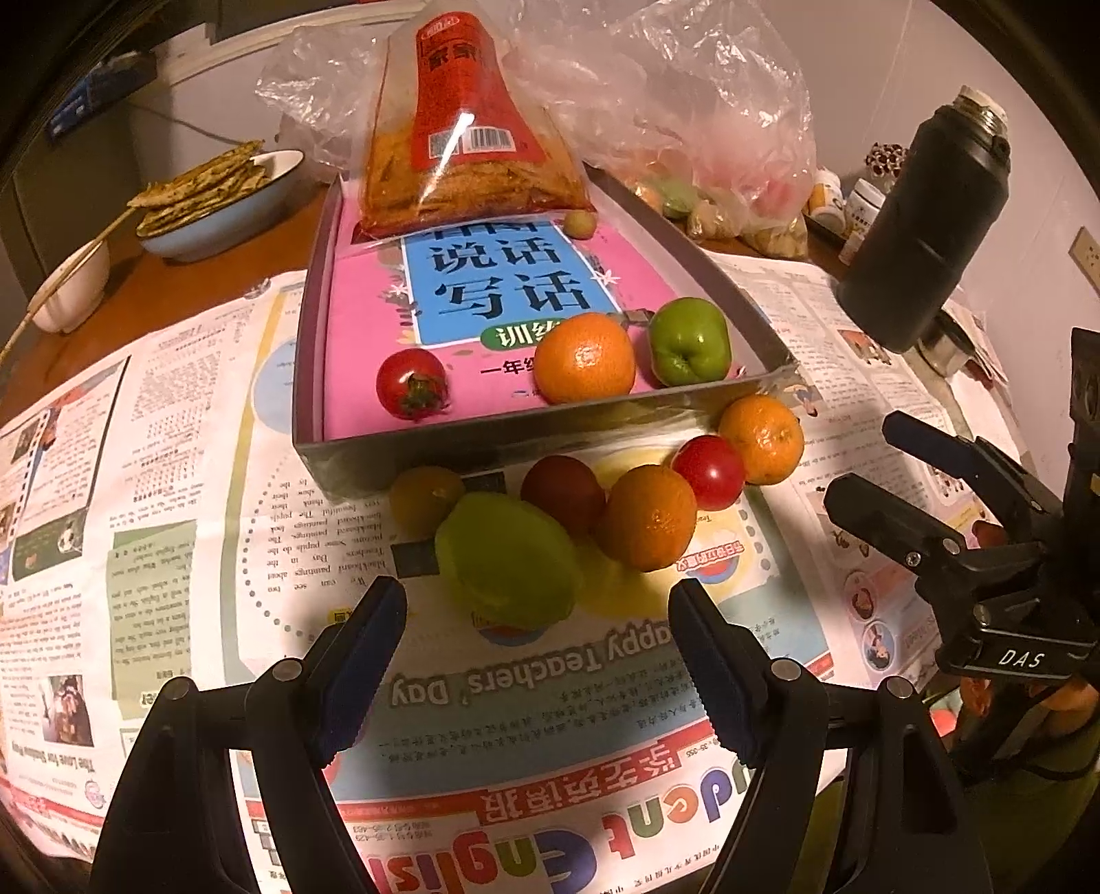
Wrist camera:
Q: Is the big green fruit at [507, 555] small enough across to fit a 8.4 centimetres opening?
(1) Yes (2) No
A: (1) Yes
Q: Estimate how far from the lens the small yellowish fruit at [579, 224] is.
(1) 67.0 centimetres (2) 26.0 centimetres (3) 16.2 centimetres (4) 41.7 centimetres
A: (2) 26.0 centimetres
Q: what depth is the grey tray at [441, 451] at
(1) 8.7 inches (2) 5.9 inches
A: (2) 5.9 inches
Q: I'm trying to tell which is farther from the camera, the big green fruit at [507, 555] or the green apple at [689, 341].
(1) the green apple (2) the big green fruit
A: (1) the green apple
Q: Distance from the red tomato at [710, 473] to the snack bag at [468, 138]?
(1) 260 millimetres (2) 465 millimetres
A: (1) 260 millimetres
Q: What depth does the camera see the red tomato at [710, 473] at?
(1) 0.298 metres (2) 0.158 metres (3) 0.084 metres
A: (2) 0.158 metres
